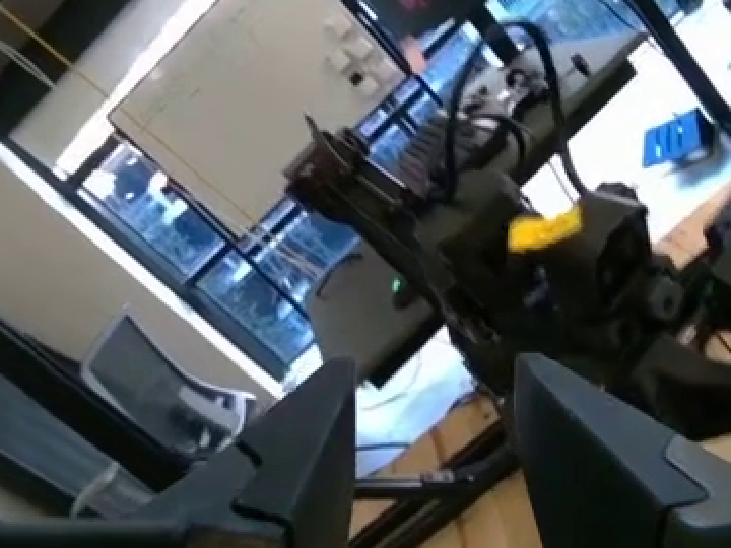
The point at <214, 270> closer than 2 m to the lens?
no
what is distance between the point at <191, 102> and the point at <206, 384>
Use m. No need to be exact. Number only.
1.4
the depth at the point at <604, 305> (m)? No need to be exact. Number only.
0.3
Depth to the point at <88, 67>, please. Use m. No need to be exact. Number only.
3.5
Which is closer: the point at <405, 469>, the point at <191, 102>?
point at <405, 469>
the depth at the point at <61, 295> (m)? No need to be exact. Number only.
3.6
